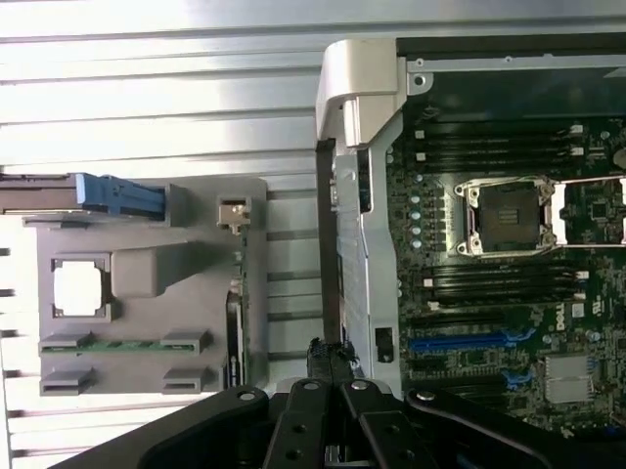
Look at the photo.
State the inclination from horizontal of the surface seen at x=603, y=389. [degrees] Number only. 6
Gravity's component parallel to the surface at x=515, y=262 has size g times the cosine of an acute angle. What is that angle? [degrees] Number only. 89
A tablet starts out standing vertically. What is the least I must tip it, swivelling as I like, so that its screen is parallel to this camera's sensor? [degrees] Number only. 88
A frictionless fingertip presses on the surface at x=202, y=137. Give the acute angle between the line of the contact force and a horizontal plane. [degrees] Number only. 90
